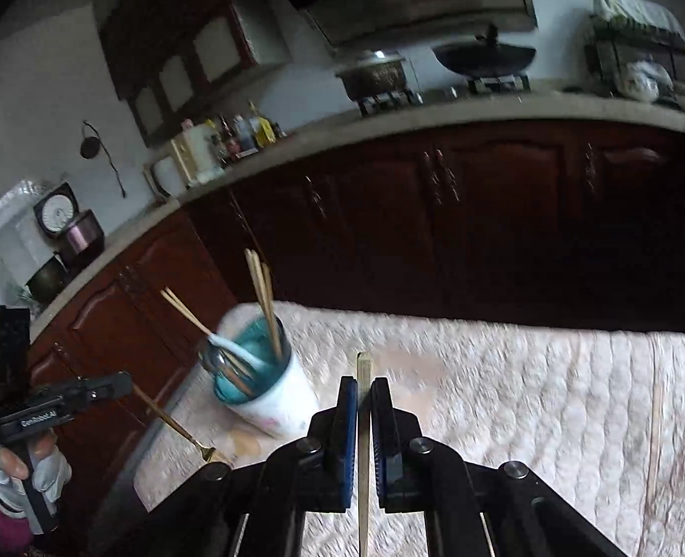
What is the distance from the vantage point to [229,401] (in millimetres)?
330

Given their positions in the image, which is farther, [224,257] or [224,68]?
[224,257]

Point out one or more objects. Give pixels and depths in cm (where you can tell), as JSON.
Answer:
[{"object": "quilted cloth", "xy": [530, 377], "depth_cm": 29.4}, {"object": "pale bamboo chopstick", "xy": [363, 451]}]

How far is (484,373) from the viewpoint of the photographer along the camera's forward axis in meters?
0.328

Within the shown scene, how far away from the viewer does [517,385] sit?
0.983 ft

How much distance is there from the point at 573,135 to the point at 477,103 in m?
0.260

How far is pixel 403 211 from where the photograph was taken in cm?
91.2

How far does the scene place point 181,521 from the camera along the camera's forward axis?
0.159 ft

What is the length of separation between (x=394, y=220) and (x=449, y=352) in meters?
0.643

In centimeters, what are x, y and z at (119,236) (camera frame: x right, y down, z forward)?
(-106.7, -22.2, 117.6)

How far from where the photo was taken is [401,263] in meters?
1.036

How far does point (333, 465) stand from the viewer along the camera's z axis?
74 millimetres

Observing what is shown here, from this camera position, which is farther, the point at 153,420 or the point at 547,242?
the point at 153,420

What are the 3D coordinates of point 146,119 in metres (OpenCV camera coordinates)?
(-1.243, -1.028, 1.456)

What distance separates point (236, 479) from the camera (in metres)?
0.068

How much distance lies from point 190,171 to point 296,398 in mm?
1511

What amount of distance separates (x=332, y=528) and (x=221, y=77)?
5.266 ft

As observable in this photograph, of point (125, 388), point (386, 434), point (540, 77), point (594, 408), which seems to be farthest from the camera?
point (540, 77)
